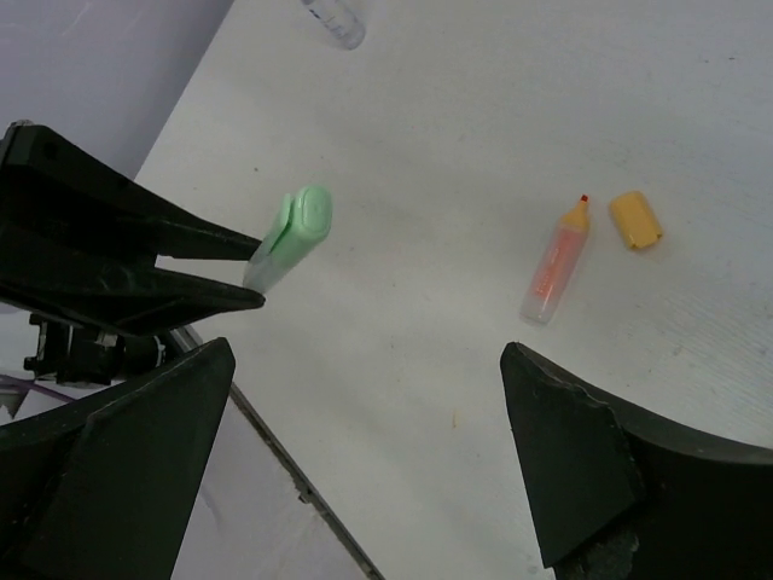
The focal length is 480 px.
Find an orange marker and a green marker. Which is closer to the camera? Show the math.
Orange marker: pixel (559, 260), depth ≈ 36.1 cm
Green marker: pixel (304, 218), depth ≈ 18.5 cm
Compare the depths: 18.5 < 36.1
Closer to the camera: green marker
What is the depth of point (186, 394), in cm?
11.5
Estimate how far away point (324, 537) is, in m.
0.43
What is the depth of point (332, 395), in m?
0.46
